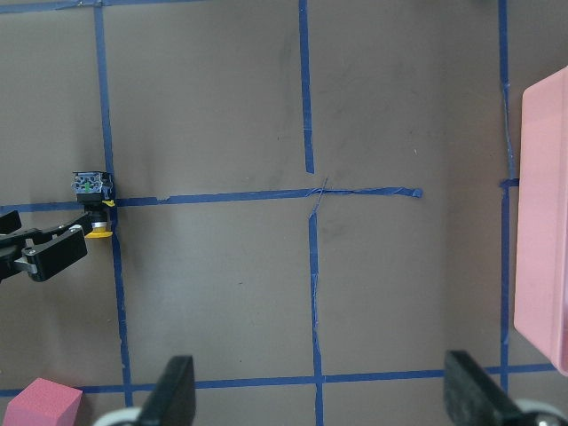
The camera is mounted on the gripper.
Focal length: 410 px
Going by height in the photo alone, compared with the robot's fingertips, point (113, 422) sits lower.
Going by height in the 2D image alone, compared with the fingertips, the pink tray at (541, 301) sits higher.
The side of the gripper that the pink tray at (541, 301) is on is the right.
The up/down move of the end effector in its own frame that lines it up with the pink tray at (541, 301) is 67mm down.
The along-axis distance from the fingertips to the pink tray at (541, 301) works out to 285mm.
